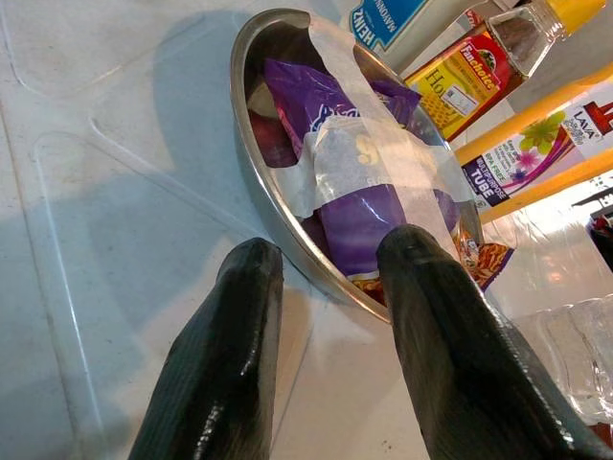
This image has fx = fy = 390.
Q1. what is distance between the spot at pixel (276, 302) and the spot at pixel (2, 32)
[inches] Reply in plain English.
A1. They're about 4.6 inches apart.

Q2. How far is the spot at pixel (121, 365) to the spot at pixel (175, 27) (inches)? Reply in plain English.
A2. approx 5.4 inches

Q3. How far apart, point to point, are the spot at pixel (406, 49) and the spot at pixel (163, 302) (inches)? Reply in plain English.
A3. It comes to 9.1 inches.

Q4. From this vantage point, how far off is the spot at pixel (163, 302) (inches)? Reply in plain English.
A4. It's about 4.4 inches away.

